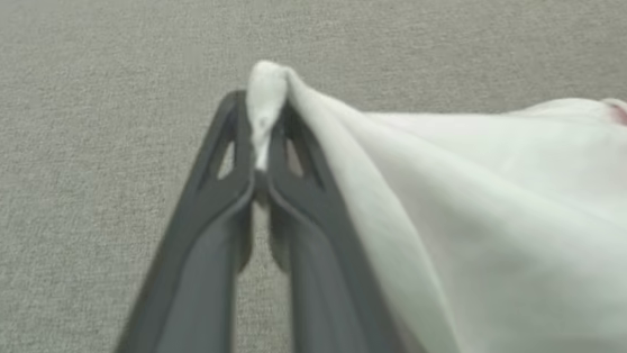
The z-distance from the camera to the spot at pixel (52, 78) is 31.2 centimetres.
Seen from the camera, of the spot at pixel (207, 5) and the spot at pixel (580, 37) the further one is the spot at pixel (207, 5).
Measured from the camera, the spot at pixel (216, 33) is 33.3 centimetres away.
